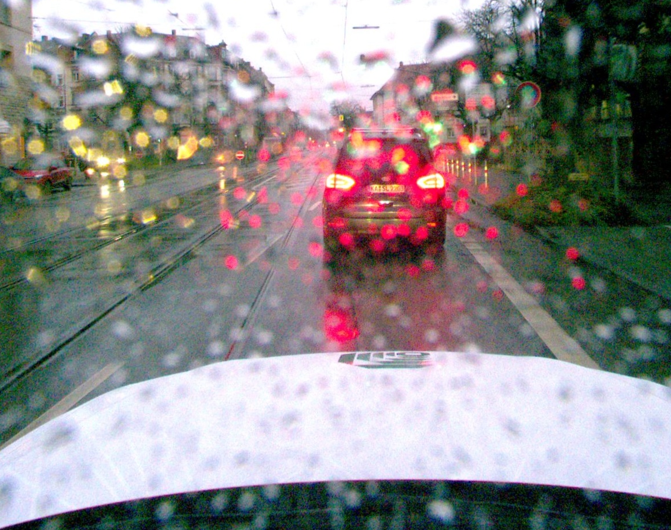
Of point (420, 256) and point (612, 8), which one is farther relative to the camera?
point (612, 8)

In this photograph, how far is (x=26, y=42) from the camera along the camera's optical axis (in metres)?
32.6

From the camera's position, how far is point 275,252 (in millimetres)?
8391

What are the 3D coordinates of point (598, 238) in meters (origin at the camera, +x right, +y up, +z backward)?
(4.20, 0.40, -8.73)

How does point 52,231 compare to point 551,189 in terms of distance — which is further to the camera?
point 52,231

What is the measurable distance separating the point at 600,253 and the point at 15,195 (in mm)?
19810

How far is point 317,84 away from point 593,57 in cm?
2995

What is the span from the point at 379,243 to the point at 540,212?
13.5 ft

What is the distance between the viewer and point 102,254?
8876 mm

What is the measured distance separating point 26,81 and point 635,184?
33122mm

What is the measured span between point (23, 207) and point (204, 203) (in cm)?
1973

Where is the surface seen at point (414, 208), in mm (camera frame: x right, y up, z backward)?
(1093, 762, -7601)

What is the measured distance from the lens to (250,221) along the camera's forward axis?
4347cm

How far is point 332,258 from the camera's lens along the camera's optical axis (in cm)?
770

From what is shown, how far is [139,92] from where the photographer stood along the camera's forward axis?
52.0m

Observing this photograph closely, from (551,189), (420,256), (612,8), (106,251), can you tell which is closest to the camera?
(420,256)

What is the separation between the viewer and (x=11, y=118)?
31.7 meters

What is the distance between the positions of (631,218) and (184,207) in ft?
36.2

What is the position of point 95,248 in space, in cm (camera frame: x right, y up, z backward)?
(-383, 33, -953)

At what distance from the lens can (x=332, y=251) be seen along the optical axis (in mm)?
7754

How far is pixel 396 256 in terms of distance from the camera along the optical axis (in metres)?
7.73

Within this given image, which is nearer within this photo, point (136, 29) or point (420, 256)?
point (420, 256)

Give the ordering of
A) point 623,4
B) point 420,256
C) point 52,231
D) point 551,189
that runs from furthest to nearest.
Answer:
point 623,4 → point 52,231 → point 551,189 → point 420,256
